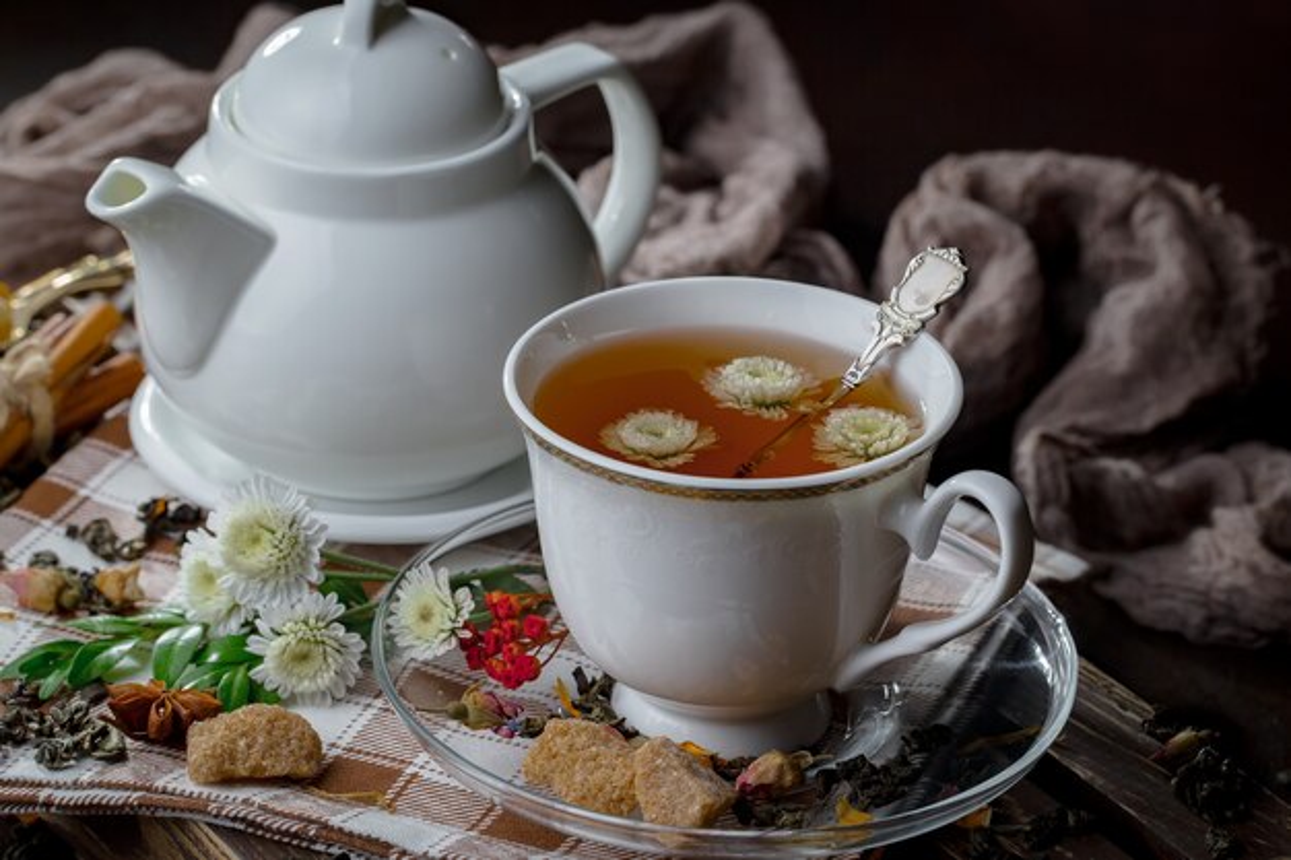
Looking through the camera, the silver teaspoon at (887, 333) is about 59 centimetres away.
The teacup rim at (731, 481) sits 54 centimetres from the camera.
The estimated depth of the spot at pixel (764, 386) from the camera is 59 centimetres.
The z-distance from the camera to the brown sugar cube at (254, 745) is 58 centimetres.
